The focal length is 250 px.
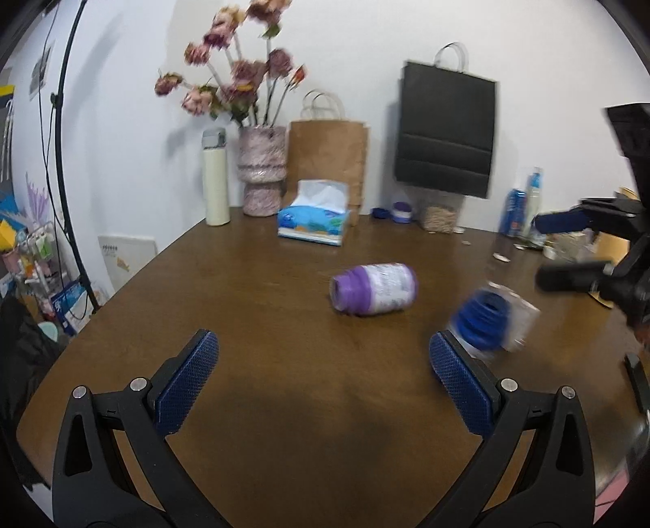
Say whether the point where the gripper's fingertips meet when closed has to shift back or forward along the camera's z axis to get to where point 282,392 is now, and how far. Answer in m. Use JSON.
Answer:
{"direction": "forward", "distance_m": 0.078}

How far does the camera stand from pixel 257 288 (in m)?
0.355

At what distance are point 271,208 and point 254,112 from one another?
25.5 centimetres

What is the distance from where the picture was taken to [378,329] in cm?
29.6

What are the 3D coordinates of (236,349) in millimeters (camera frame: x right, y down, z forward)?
(-95, 99, 251)

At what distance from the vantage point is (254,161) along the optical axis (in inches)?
21.89

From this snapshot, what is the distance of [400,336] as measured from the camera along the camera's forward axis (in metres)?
0.285

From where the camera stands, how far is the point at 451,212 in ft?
1.978

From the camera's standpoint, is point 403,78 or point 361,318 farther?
point 403,78

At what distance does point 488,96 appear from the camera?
0.411 metres

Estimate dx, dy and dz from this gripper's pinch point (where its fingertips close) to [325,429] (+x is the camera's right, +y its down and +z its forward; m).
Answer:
(0.002, 0.110, 0.046)

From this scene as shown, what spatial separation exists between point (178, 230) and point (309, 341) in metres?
0.758

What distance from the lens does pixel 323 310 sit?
323 millimetres

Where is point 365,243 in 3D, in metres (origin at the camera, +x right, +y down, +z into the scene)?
(0.091, -0.033, 0.528)

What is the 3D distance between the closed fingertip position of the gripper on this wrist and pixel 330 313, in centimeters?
19.2

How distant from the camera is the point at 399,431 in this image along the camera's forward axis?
17.3 centimetres

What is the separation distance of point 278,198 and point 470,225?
602 millimetres

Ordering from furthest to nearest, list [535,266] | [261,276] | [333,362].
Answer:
[535,266] > [261,276] > [333,362]

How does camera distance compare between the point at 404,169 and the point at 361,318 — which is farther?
the point at 404,169

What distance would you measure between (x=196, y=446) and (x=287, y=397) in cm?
9.7

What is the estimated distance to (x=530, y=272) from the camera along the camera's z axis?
459mm

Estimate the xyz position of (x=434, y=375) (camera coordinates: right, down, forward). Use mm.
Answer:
(120, 126, 229)

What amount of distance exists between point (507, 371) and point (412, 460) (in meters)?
0.170

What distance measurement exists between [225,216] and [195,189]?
26.4 cm

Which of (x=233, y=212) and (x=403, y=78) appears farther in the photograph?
(x=233, y=212)

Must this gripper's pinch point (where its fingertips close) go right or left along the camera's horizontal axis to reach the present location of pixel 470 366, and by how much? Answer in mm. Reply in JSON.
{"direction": "right", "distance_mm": 56}

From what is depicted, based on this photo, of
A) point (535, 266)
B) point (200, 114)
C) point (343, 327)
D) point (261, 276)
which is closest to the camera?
point (343, 327)
